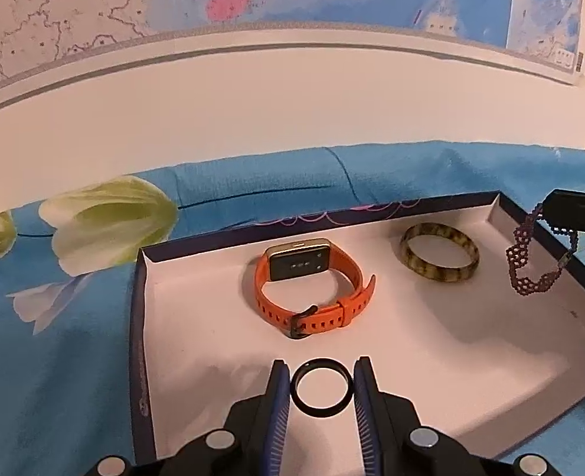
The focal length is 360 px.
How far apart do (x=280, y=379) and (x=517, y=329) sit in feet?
0.569

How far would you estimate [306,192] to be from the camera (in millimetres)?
308

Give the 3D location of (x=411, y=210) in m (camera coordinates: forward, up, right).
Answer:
(0.269, 0.023, 0.091)

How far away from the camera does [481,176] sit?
345 mm

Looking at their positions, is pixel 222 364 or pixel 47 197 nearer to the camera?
pixel 222 364

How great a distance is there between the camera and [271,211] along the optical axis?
0.306m

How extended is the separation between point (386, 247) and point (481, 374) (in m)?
0.118

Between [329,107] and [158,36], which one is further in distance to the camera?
[329,107]

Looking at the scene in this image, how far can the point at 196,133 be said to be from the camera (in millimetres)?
285

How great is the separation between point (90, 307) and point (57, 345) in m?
0.035

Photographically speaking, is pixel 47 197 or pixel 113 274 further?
pixel 47 197

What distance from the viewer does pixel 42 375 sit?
0.170 meters

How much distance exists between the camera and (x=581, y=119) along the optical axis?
37.0 cm

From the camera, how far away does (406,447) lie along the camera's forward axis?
0.230ft

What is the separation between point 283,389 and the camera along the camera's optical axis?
10.2cm

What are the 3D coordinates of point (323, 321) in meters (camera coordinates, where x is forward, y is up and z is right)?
(0.193, -0.045, 0.017)

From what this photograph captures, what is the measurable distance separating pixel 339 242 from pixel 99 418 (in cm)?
19.4

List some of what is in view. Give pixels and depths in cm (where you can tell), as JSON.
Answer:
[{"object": "purple beaded bracelet", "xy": [531, 265]}, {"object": "mottled yellow-brown bangle", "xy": [440, 253]}, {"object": "black ring", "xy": [320, 388]}, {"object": "orange watch", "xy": [309, 288], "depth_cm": 22.7}]
